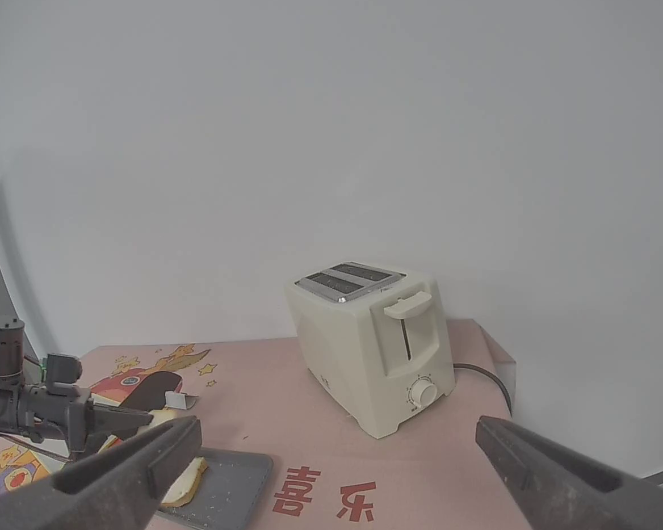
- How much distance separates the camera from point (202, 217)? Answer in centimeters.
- 58.8 centimeters
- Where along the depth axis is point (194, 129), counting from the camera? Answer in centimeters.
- 54.0 centimeters
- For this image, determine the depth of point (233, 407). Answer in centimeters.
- 41.5 centimeters
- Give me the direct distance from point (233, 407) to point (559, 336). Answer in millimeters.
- 583 millimeters
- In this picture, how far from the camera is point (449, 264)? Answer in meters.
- 0.479 meters
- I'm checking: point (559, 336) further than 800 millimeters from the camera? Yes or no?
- No
